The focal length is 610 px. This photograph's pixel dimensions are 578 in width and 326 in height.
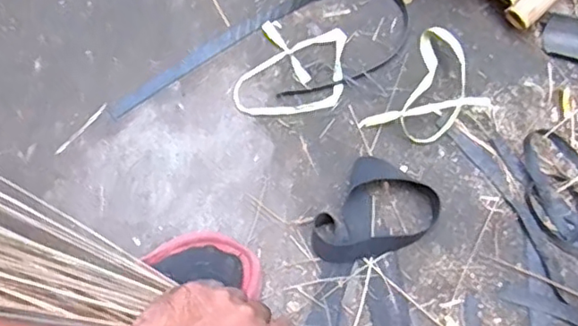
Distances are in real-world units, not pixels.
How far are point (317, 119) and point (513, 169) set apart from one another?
19.7 centimetres

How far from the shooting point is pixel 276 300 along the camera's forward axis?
0.566 meters

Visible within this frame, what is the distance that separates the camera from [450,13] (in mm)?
627

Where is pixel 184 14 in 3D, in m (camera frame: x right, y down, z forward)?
(-0.108, -0.153, 0.624)

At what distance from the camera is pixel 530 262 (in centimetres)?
56.6

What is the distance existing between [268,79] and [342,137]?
9.5 cm

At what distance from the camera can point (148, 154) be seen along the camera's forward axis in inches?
23.46

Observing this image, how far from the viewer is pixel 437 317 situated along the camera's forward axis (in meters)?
0.559

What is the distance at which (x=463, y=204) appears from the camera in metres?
0.583

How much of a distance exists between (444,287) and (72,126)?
39.1 centimetres

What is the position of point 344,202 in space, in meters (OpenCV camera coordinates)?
(0.053, 0.038, 0.578)

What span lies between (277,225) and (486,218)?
0.200m

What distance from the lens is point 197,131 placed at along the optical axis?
0.602m

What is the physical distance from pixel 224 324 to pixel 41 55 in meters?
0.357

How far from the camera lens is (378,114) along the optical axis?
593mm

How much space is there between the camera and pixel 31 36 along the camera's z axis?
0.622 m

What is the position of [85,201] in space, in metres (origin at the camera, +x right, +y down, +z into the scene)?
(-0.196, 0.038, 0.584)

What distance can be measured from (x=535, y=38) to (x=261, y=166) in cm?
31.8
